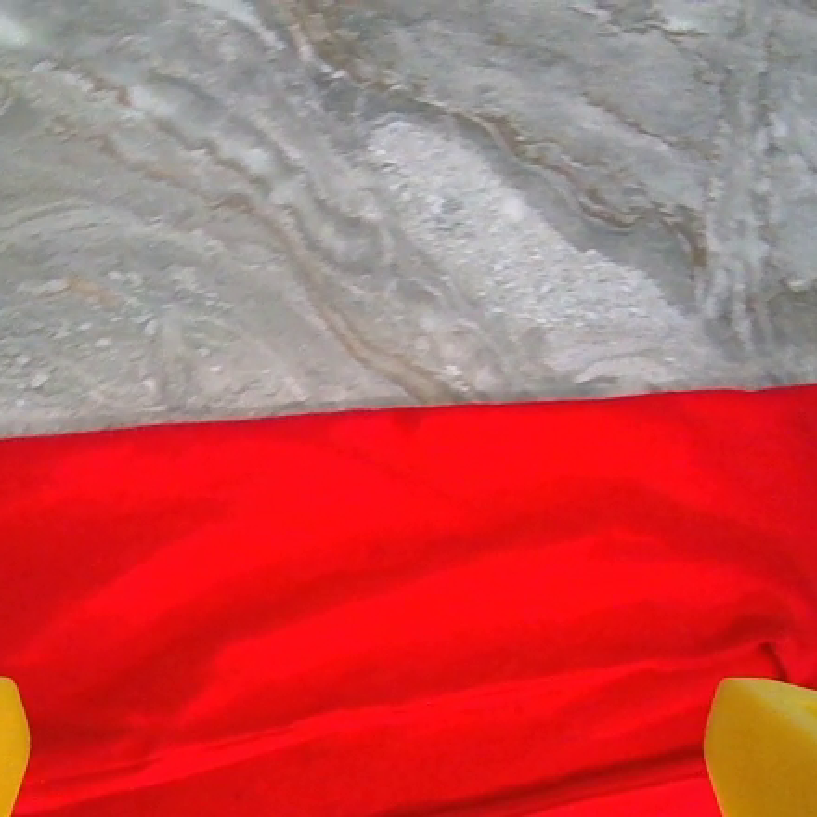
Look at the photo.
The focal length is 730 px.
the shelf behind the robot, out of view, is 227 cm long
How far does the camera sit from the red cloth seen at column 364, row 576 in cm? Reply in plain English. Looks like 24.5 centimeters.
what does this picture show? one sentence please a bright red piece of fabric lies on a grey, stone-patterned surface, with yellow gripper fingers at the bottom corners.
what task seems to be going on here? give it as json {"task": "handling or folding fabric"}
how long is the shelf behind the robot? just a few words 227 cm long
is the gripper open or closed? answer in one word open
